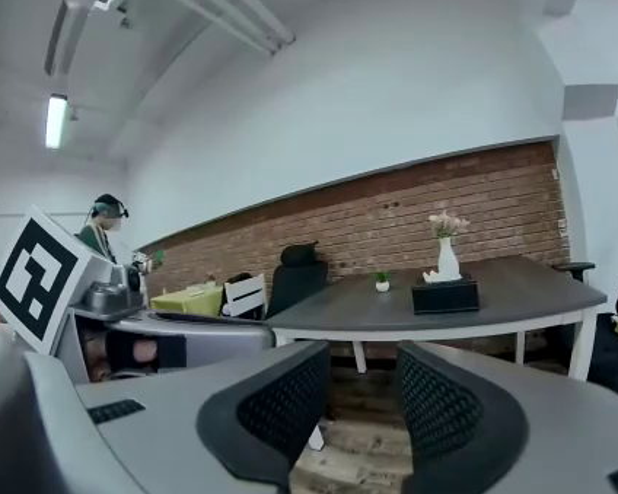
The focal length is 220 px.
**Question:** how far apart the spot at [455, 144] and the spot at [461, 214]
Report lengths in meters.
**Answer:** around 0.427 m

**Question:** Camera-to-white vase range in meters?
**Answer:** around 0.917 m

